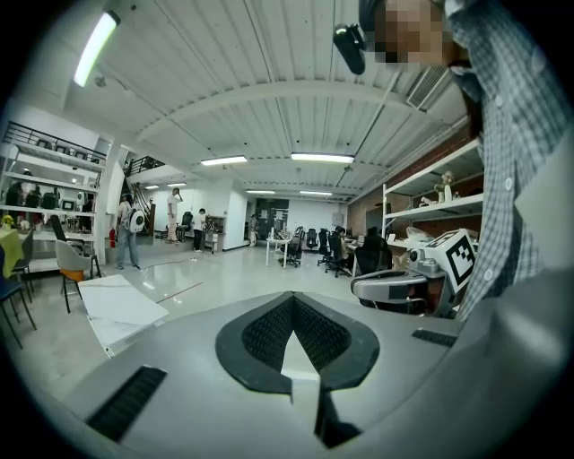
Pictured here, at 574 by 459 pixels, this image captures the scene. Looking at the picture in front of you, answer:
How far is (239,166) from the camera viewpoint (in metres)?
3.53

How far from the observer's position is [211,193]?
16.015 feet

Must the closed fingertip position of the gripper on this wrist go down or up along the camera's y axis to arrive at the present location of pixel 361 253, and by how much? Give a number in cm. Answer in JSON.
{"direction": "down", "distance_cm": 24.4}

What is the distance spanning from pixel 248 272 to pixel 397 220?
3282 mm

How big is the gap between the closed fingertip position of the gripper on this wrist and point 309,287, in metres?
2.70

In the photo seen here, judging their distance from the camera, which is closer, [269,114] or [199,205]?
[269,114]

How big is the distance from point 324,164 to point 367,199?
79.96 inches

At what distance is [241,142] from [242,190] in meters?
3.13

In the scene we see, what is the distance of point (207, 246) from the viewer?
4708 millimetres

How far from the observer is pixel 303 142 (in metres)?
2.57

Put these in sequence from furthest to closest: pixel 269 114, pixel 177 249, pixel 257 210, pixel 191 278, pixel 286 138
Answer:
1. pixel 257 210
2. pixel 177 249
3. pixel 286 138
4. pixel 191 278
5. pixel 269 114

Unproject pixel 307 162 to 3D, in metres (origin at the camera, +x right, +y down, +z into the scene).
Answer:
(0.436, -1.732, 3.378)

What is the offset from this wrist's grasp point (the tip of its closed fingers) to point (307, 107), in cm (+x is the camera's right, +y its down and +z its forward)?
(24.1, -188.3, 153.1)

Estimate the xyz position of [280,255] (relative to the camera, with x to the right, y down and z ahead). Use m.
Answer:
(-0.383, 1.036, 4.927)

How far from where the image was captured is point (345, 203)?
16.964 feet

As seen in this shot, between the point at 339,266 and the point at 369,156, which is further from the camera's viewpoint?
the point at 339,266

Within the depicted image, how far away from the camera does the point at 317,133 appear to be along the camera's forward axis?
2221 mm

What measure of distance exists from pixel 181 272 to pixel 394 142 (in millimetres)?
4978

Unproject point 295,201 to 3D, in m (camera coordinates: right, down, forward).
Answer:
(0.193, -1.063, 5.321)

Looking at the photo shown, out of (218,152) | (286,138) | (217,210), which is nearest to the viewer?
(286,138)

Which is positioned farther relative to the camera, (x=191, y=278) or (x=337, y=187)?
(x=337, y=187)

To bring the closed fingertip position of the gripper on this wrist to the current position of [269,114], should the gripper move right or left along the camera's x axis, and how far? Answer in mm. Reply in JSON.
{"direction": "left", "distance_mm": 355}

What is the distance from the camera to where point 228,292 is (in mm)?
1939

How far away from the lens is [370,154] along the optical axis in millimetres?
2598

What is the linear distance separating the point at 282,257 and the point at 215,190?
3685 mm

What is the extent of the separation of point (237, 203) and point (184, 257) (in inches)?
113.90

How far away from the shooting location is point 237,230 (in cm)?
550.6
